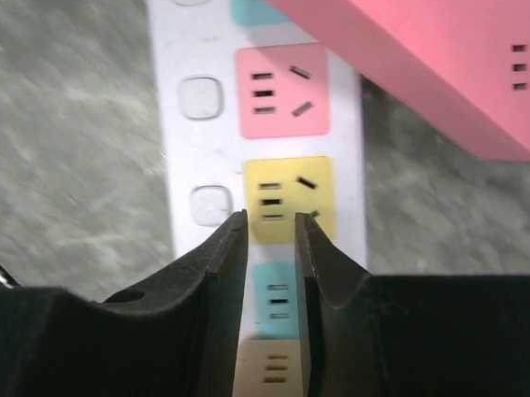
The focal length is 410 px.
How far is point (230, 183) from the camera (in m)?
0.159
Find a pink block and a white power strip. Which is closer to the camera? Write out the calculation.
Pink block: at (447, 19), depth ≈ 12.0 cm
White power strip: at (262, 126), depth ≈ 15.4 cm
Comparison: 12.0 < 15.4
Closer: pink block
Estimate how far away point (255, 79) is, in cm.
15.1
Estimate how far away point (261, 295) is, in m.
0.165
